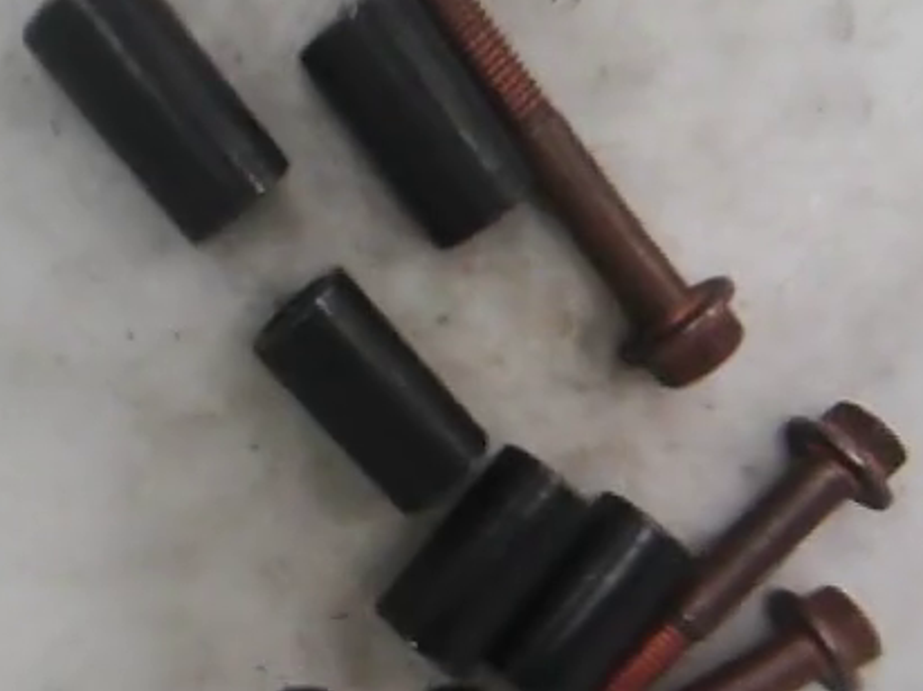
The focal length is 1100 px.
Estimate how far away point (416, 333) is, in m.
0.167
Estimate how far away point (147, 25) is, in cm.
13.7
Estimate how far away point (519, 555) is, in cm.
16.1
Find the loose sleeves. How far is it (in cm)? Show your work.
Pixel: (371, 391)
Edges: (327, 431), (416, 355)
Span in the image = √((416 - 327)² + (431 - 355)²) = 117 px
Real span ≈ 1.6 cm
Depth = focal length × real span / span in the image = 1100 × 1.6 / 117 = 15.0 cm
